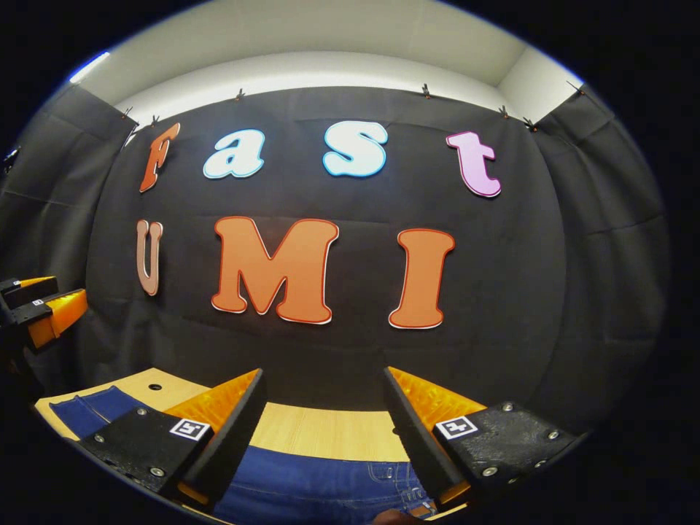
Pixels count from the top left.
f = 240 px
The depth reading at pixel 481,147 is 59.7 centimetres.
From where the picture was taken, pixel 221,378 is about 58.8 centimetres away.
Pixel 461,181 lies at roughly 58.0 centimetres from the camera.
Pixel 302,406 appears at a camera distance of 60.3 centimetres.
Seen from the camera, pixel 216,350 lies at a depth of 57.8 centimetres.
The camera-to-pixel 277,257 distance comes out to 55.3 centimetres.
